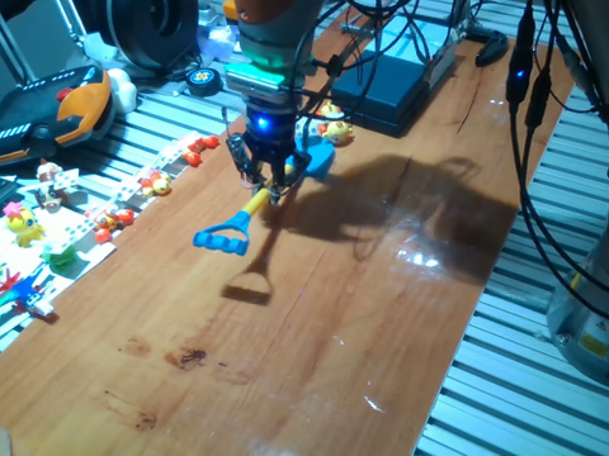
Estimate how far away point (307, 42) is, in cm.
78.6
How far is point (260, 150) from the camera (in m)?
0.897
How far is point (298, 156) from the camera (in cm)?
89.6
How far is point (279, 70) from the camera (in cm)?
80.5
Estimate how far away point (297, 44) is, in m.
0.773
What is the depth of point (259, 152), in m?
0.896
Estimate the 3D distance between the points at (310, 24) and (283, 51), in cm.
5.0
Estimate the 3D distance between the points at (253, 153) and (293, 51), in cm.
19.2
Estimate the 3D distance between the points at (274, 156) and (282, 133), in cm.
4.6
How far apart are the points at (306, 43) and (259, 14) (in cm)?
7.6
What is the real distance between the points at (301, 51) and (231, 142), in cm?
20.3
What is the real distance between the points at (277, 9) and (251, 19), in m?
0.040
